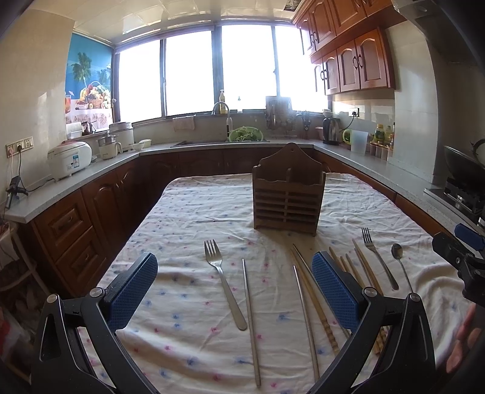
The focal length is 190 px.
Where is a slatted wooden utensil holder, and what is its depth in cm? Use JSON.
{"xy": [289, 194], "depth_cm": 36.1}
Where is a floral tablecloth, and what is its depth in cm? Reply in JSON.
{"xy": [194, 212], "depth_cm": 49.6}
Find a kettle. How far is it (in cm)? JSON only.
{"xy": [330, 130], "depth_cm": 132.9}
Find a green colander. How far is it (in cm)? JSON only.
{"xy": [245, 135], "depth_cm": 159.2}
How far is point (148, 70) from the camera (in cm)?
171.3
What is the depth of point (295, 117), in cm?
160.8
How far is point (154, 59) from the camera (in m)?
1.651
